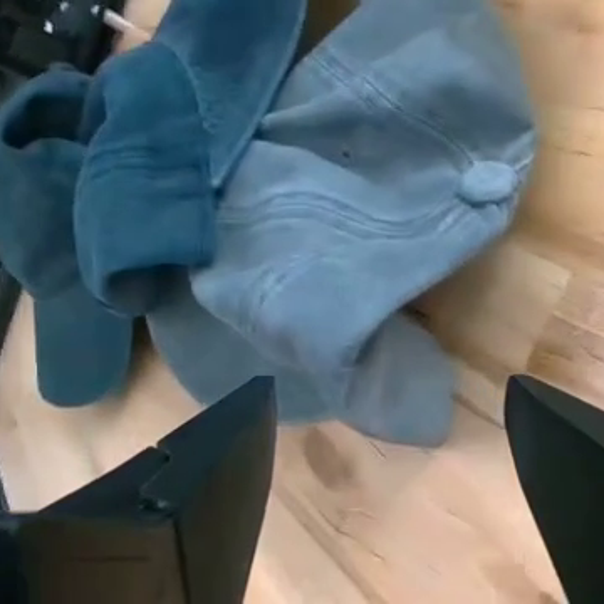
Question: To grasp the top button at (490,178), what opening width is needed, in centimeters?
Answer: roughly 1.6 cm

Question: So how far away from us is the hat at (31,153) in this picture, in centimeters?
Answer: roughly 26.3 cm

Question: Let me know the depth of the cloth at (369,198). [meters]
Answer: roughly 0.185 m

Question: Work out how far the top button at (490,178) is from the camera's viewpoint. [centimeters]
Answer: roughly 15.9 cm

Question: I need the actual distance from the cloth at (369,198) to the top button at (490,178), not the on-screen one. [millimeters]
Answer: roughly 43 mm

